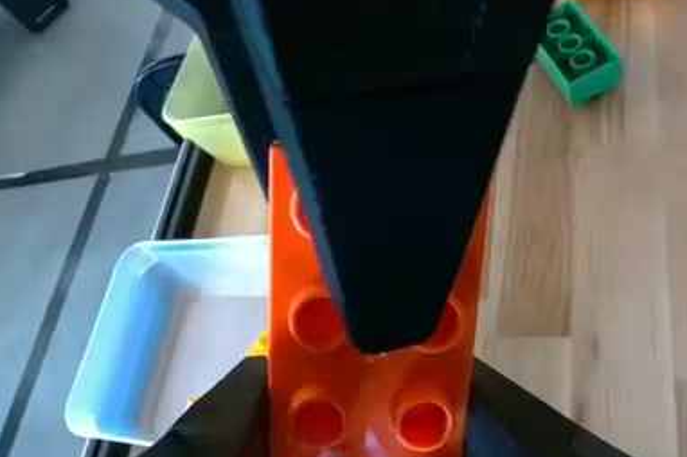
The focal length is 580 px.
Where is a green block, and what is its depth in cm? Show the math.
Location: (579, 56)
Endpoints: (549, 73), (603, 34)
Size in pixels = sqrt((603 - 549)^2 + (73 - 34)^2) = 67 px
Actual size: about 4.0 cm
Distance = focal length * actual size / size in pixels = 580 * 4.0 / 67 = 34.6 cm
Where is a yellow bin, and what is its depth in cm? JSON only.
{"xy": [216, 135], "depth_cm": 43.6}
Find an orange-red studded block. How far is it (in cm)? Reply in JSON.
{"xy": [367, 409], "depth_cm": 8.8}
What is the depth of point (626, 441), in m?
0.268
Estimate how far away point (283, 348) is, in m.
0.086
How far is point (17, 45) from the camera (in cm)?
301.8
